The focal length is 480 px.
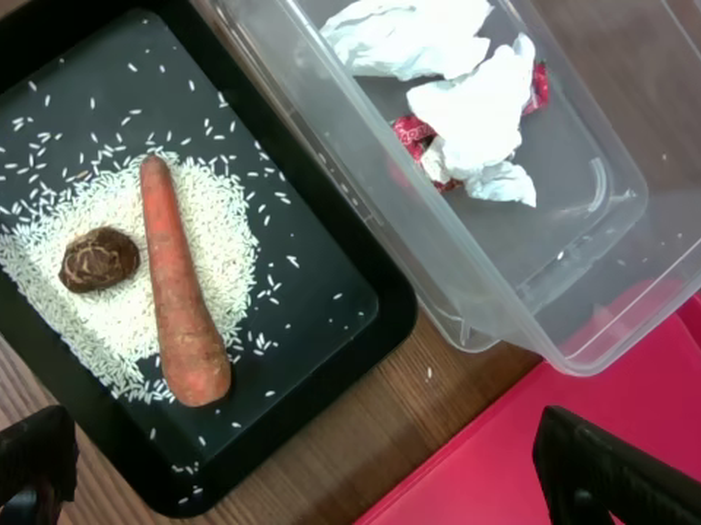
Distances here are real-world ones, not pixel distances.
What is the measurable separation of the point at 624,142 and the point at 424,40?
16.4cm

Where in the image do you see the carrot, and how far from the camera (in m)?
[184, 292], 0.254 m

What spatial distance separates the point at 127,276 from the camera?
262 mm

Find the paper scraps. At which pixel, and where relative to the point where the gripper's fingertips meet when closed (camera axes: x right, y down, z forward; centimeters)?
[469,102], offset (8.2, -13.2, 20.3)

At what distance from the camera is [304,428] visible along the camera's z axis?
0.978 ft

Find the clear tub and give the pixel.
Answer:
[659, 277]

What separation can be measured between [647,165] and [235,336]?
0.30 meters

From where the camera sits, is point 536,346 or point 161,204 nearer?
point 536,346

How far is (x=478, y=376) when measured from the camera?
0.33 m

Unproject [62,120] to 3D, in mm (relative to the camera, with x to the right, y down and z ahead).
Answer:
(-172, -85, 267)

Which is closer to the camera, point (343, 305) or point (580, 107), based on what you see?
point (343, 305)

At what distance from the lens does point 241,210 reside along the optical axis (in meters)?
0.29

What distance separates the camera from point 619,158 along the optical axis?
1.160 feet

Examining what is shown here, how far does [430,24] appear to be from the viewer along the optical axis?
29.8 cm

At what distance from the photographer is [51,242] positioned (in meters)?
0.26

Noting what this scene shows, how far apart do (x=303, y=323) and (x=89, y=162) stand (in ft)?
0.53

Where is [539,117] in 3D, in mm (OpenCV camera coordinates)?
(132, -102, 345)

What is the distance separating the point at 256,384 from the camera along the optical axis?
0.952 feet

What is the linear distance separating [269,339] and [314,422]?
2.40 inches

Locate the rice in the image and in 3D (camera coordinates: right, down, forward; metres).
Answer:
(221, 234), at (-0.080, -0.017, 0.287)
